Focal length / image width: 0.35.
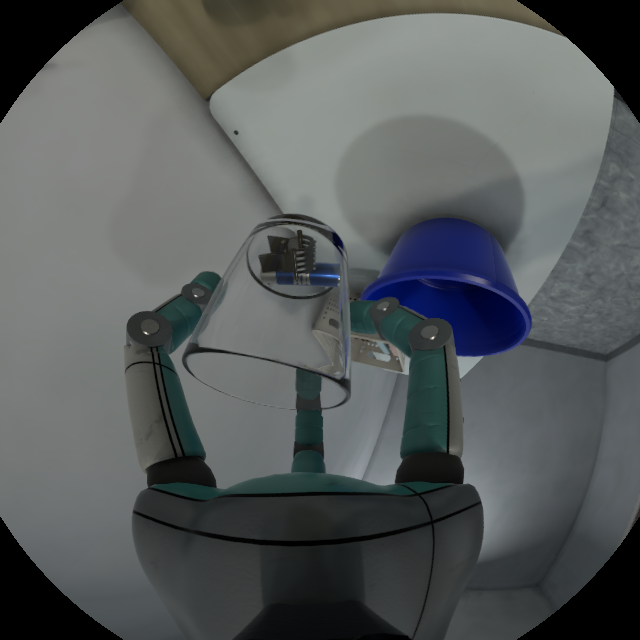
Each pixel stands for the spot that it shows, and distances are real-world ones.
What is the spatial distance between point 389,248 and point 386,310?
24.6 centimetres

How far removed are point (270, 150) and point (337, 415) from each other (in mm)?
727

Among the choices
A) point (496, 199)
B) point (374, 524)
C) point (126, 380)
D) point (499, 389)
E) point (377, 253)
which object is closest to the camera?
point (374, 524)

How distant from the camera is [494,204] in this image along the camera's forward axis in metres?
0.170

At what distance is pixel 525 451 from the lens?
112.1 cm

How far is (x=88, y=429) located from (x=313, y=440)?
0.746 ft

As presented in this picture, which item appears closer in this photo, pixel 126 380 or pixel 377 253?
pixel 126 380

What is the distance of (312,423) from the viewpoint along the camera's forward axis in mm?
127

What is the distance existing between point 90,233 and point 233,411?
0.295 meters

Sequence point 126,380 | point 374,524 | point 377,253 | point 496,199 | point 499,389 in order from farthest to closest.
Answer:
point 499,389, point 377,253, point 496,199, point 126,380, point 374,524

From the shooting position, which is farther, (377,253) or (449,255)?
(377,253)

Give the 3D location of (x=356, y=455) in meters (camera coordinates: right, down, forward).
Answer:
(0.212, 0.786, 1.139)

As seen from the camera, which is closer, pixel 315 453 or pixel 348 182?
pixel 315 453

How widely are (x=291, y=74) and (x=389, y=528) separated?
0.269m

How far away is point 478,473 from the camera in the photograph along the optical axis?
1.246 meters

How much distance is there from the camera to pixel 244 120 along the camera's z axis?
173 millimetres

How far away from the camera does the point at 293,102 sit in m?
0.146

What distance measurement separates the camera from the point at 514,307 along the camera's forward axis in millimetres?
205

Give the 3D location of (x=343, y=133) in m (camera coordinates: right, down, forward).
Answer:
(0.023, -0.185, 0.170)

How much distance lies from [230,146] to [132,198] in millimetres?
146

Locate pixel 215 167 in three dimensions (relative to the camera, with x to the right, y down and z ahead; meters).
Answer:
(-0.125, -0.183, 0.208)

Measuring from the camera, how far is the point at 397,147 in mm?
166

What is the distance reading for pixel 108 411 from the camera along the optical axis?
142 mm
